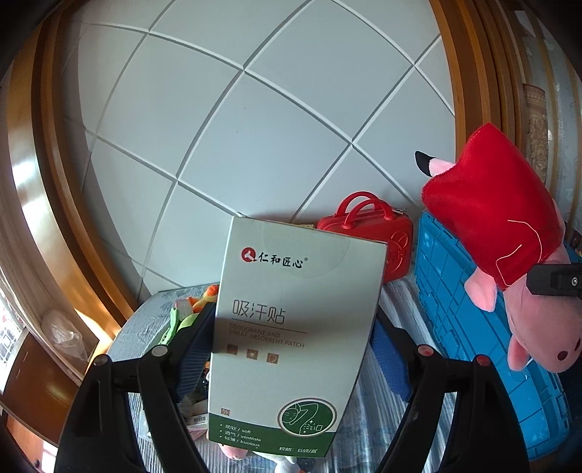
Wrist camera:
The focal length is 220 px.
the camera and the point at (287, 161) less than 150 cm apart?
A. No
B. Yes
B.
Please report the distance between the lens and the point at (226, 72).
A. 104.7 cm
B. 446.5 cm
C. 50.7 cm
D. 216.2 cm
C.
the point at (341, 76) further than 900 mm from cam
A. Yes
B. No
B.
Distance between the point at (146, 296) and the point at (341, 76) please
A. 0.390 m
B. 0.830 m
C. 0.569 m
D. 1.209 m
D.
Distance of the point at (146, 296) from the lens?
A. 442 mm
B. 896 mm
B.
